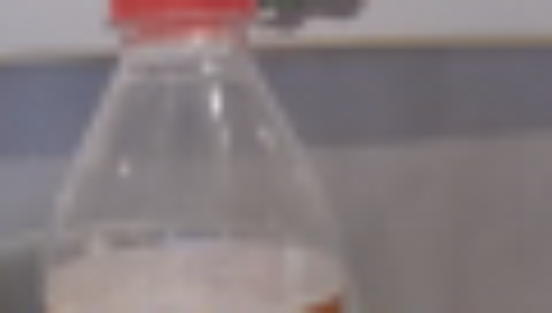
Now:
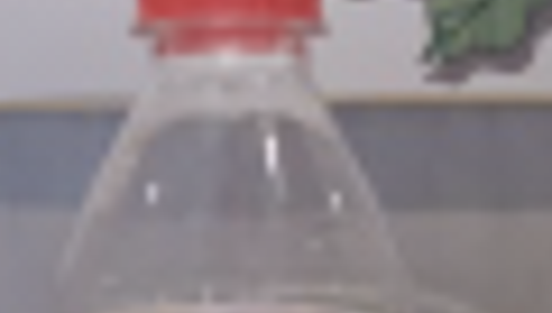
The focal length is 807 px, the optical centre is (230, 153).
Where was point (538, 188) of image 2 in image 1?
[374, 126]
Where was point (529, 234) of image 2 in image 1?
[367, 169]
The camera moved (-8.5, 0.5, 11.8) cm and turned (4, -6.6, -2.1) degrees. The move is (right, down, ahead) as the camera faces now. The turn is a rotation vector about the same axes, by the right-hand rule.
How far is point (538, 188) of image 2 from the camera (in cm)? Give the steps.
Match in image 1: (374, 126)
Lens distortion: too large to triangulate
Depth ≈ 122.4 cm
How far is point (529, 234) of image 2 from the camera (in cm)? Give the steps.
Match in image 1: (367, 169)
Lens distortion: too large to triangulate
Depth ≈ 123.2 cm
